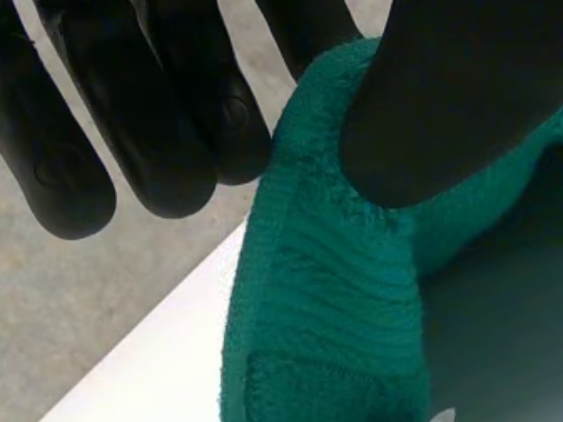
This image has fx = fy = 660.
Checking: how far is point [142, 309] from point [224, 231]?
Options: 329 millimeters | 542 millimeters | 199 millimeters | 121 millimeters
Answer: 121 millimeters
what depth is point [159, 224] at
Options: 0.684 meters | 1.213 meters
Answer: 0.684 meters
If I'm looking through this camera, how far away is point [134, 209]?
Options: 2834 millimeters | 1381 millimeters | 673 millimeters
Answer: 673 millimeters
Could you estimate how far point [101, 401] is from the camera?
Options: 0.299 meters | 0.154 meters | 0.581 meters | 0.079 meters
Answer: 0.581 meters
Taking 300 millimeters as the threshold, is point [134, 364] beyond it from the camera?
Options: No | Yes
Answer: Yes
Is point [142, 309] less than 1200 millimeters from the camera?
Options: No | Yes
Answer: Yes
